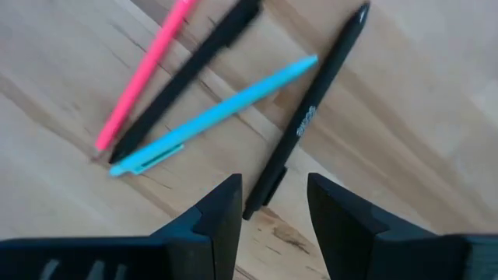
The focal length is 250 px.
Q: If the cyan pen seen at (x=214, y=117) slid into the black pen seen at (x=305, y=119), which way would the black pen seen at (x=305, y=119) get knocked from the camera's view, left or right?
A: Right.
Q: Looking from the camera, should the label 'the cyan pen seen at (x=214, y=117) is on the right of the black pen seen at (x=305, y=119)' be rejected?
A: Yes.
